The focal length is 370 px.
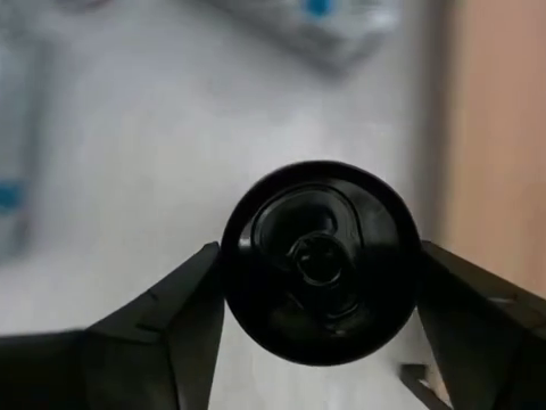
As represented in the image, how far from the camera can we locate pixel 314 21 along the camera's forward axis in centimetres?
22.1

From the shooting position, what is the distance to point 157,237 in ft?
0.824

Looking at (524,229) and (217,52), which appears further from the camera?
(217,52)

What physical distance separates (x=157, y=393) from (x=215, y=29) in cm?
25.6

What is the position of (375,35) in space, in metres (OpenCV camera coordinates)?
(0.063, -0.103, 0.222)

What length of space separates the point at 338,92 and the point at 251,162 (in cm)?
8.2

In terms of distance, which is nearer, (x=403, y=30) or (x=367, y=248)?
(x=367, y=248)

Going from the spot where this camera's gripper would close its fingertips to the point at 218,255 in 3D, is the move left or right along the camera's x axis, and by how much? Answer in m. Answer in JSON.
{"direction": "left", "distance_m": 0.028}

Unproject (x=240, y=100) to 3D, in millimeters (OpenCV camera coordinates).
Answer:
(-23, -73, 262)

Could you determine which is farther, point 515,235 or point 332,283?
point 515,235

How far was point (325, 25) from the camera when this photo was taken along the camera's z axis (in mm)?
220

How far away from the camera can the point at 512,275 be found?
0.751 ft

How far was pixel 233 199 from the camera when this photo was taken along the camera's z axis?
10.15 inches

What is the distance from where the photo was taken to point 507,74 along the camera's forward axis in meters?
0.236

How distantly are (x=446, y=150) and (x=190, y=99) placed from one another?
175 mm

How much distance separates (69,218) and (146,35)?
0.134 metres

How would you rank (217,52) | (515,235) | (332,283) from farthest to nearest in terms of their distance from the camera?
(217,52) → (515,235) → (332,283)

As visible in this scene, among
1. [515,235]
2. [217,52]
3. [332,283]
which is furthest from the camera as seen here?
[217,52]

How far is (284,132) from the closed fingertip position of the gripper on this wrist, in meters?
0.170

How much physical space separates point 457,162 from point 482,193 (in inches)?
1.00

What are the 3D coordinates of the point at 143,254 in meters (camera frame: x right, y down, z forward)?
(-0.086, 0.033, 0.250)

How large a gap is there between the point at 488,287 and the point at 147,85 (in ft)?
0.800

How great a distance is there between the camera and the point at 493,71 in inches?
9.26

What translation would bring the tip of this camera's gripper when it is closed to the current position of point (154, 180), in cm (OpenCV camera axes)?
(-9.4, -3.5, 14.4)

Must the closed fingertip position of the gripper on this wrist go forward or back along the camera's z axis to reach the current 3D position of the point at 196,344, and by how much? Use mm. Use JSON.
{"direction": "back", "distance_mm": 31}

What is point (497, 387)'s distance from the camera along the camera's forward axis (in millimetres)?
68

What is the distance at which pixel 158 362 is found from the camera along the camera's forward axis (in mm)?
61
